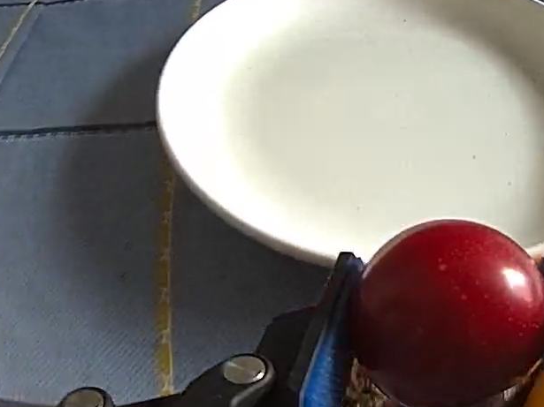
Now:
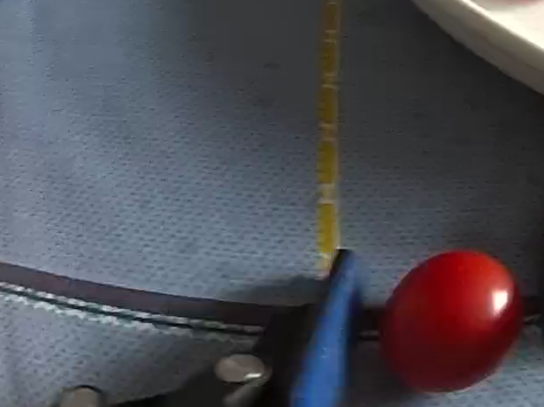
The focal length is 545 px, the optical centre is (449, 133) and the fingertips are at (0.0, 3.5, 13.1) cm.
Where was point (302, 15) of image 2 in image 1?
[147, 204]
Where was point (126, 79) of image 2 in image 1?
[38, 267]
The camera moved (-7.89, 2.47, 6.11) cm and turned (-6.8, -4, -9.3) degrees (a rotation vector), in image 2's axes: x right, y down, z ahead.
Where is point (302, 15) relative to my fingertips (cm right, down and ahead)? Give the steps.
In image 1: (147, 204)
Lens distortion: too large to triangulate
Depth ≈ 18.4 cm
Right of the camera ≈ -5.2 cm
Down from the camera ≈ -4.2 cm
From the fingertips = (right, down, depth) - fingertips = (-5.2, -4.2, 18.4) - (0.0, 3.5, 13.1) = (-5.2, -7.7, 5.3) cm
Between the fingers? no
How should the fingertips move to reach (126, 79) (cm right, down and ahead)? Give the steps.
In image 1: (38, 267)
Lens distortion: too large to triangulate
Depth ≈ 14.9 cm
Right of the camera ≈ -10.1 cm
Down from the camera ≈ -1.7 cm
From the fingertips = (right, down, depth) - fingertips = (-10.1, -1.7, 14.9) - (0.0, 3.5, 13.1) = (-10.1, -5.2, 1.8) cm
Between the fingers? no
